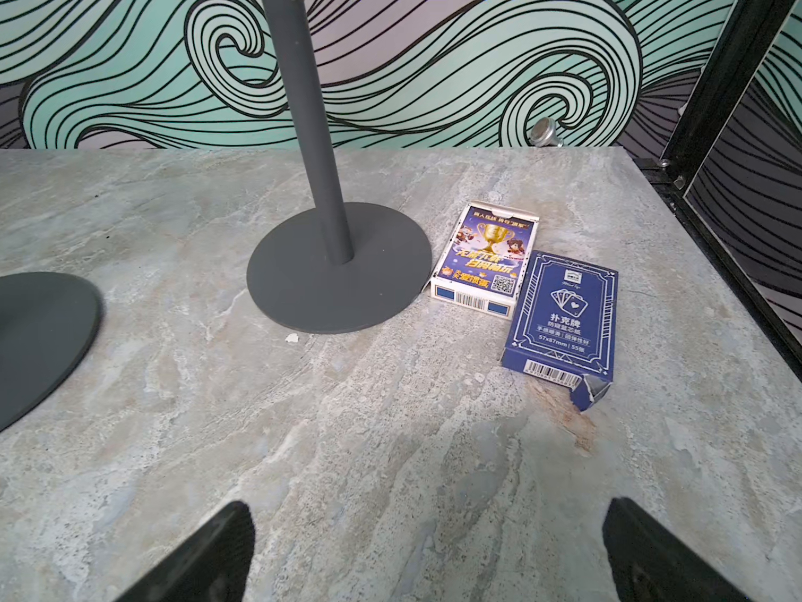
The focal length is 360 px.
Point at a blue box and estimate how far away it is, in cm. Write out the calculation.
Position in the image: (559, 346)
Opposite edges: (513, 318), (614, 344)
Apparent size = √((614 − 513)² + (344 − 318)²) = 104 px
True size ≈ 6.1 cm
Distance from the camera = focal length × true size / apparent size = 360 × 6.1 / 104 = 21.1 cm
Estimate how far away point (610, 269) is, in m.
0.26
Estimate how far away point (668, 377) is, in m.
0.22
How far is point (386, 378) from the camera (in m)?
0.21
